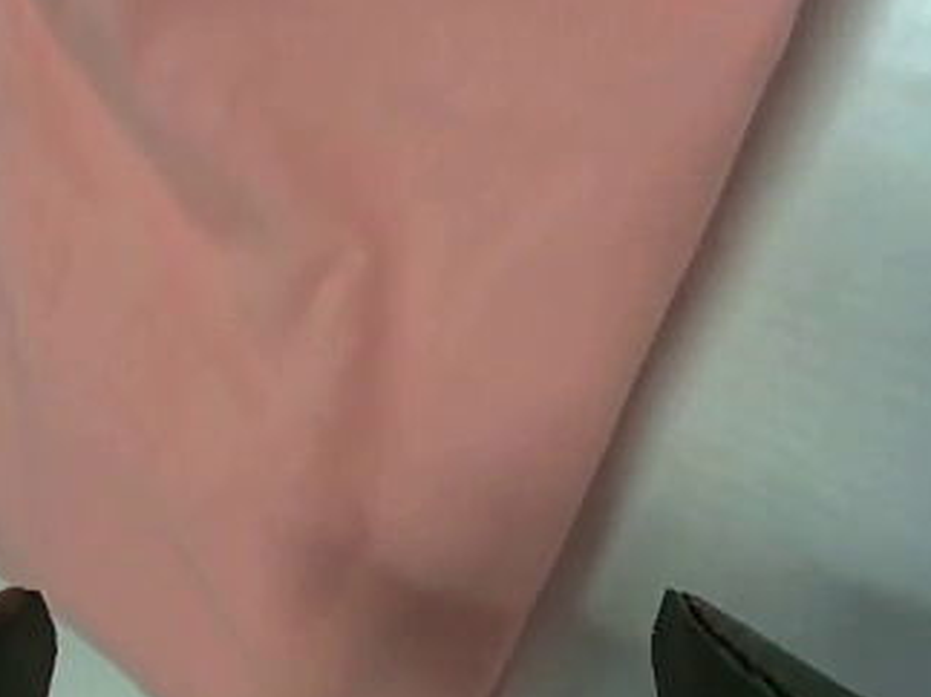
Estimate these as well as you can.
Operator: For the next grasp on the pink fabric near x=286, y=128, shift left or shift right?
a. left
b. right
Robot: a. left
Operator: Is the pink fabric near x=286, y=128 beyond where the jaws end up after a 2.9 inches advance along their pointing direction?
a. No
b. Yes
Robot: b. Yes
